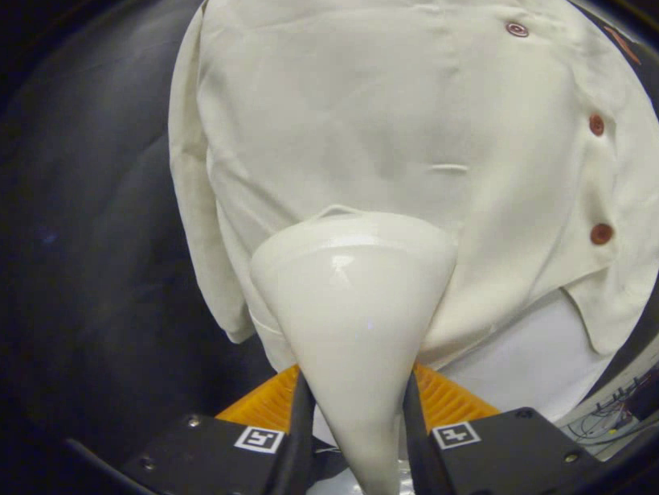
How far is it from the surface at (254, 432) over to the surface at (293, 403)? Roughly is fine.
0.03 metres
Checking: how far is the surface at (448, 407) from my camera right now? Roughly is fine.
0.08 metres
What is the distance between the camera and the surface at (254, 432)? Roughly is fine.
0.06 metres
